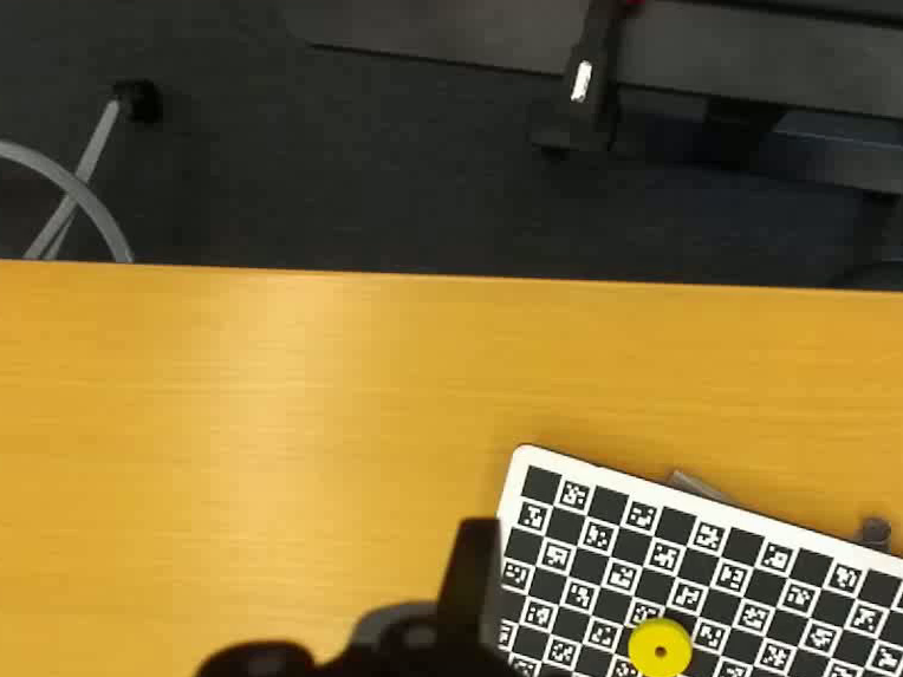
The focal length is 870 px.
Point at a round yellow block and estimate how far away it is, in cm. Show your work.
Position in the image: (658, 648)
Edge pixels: (628, 649), (693, 649)
Size in pixels = 693 - 628 = 65 px
Actual size ≈ 3.8 cm
Distance = focal length × actual size / size in pixels = 870 × 3.8 / 65 = 50.9 cm
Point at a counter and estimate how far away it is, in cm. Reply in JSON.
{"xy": [108, 496], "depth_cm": 55.3}
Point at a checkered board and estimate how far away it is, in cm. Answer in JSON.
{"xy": [817, 640], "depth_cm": 50.4}
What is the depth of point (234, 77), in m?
1.520
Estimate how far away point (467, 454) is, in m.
0.516
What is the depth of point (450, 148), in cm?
148.9
